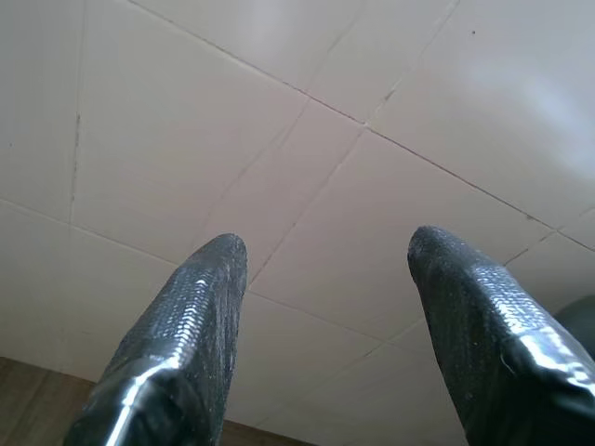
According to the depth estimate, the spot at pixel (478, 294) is 66 mm from the camera.
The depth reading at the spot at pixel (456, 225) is 345 mm.
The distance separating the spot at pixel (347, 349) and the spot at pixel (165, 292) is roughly 488 mm.
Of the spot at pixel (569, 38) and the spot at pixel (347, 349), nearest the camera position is the spot at pixel (569, 38).
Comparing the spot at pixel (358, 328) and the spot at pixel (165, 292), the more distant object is the spot at pixel (358, 328).
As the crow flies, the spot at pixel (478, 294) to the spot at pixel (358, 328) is 434 mm.
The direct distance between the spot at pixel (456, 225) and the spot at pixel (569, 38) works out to 168 mm.
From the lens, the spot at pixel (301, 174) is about 322 mm away.
